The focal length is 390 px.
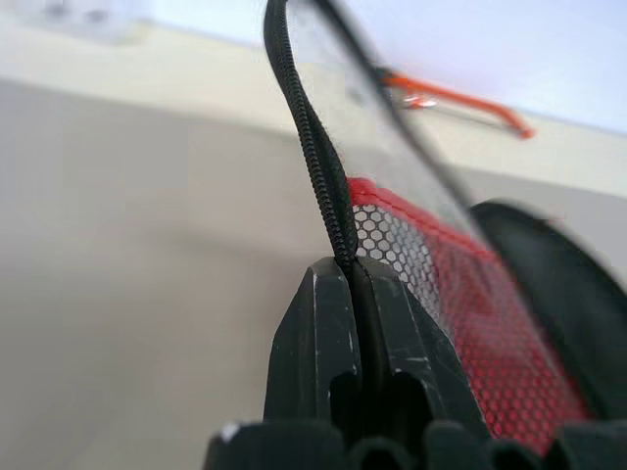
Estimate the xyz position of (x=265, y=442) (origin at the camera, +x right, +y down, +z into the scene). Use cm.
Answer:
(-0.6, 2.7, 5.0)

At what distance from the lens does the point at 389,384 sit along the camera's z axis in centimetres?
6.0

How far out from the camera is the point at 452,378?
0.06 m

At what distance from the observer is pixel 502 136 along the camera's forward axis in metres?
0.49

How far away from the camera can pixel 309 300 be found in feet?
0.23

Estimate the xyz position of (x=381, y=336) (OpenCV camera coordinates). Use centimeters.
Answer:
(1.1, 1.7, 6.4)

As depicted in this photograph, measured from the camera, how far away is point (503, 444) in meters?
0.05

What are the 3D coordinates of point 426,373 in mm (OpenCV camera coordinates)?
(17, 21, 59)

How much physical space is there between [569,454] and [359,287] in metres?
0.04

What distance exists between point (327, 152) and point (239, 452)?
0.07 meters

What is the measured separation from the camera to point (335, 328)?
6.5cm

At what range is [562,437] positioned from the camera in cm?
5.2

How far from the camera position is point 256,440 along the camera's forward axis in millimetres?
50

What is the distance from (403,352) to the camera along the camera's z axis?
0.06 metres

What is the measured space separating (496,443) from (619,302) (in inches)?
10.98

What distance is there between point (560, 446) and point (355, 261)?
0.05 metres
